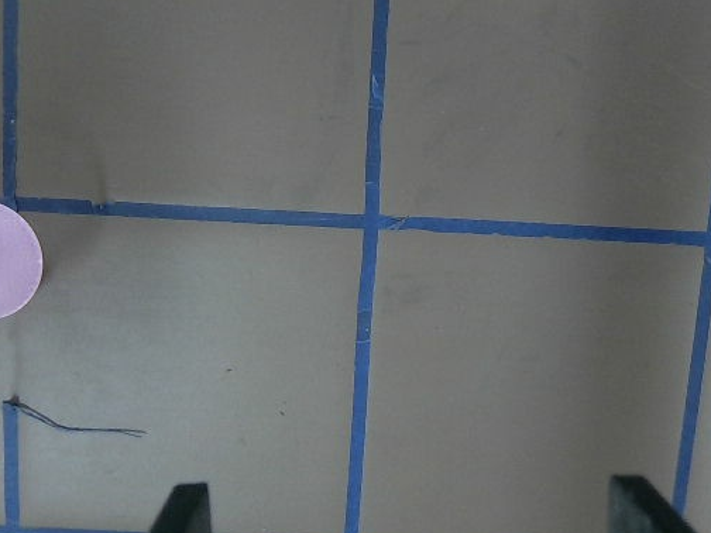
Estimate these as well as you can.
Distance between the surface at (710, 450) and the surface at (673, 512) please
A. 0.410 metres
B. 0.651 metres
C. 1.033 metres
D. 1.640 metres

A. 0.410 metres

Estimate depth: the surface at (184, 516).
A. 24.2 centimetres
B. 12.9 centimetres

B. 12.9 centimetres

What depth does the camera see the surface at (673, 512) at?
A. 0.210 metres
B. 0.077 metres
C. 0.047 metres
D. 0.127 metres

D. 0.127 metres

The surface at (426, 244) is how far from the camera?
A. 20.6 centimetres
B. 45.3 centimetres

B. 45.3 centimetres

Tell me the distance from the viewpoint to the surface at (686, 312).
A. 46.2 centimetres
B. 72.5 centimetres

A. 46.2 centimetres

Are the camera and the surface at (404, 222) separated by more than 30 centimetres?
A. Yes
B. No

A. Yes

